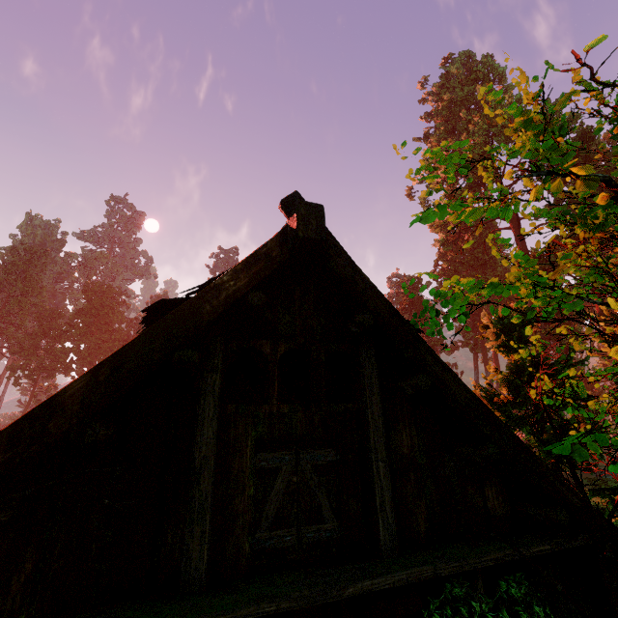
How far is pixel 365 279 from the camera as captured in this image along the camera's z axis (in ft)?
13.6

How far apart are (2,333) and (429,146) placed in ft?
246

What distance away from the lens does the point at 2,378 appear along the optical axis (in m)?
63.2

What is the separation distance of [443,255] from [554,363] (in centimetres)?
4761

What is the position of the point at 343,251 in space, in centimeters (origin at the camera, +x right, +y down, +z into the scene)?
(46, -77, 416)

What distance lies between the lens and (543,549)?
12.0 ft

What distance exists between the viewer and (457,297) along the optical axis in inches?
122

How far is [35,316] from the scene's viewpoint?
52031 mm

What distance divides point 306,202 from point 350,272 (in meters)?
1.06

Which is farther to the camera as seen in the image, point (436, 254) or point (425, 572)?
point (436, 254)

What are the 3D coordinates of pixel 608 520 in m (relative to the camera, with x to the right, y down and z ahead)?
(3.17, 2.24, 3.27)

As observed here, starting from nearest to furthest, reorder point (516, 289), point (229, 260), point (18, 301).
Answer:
point (516, 289) < point (18, 301) < point (229, 260)

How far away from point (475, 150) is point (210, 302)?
38730 millimetres

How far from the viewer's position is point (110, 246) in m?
79.9

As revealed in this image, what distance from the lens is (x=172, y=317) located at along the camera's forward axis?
3201 millimetres

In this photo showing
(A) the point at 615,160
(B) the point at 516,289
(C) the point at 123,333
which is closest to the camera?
(A) the point at 615,160

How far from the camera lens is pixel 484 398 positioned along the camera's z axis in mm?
10289

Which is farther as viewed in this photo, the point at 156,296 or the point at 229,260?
the point at 229,260

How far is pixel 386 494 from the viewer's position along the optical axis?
3.67 m

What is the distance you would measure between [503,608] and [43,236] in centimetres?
9802

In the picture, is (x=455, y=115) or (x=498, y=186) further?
(x=455, y=115)

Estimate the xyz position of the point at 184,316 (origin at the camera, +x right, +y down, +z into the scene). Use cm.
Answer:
(-130, 8, 324)

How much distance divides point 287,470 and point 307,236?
2.77m
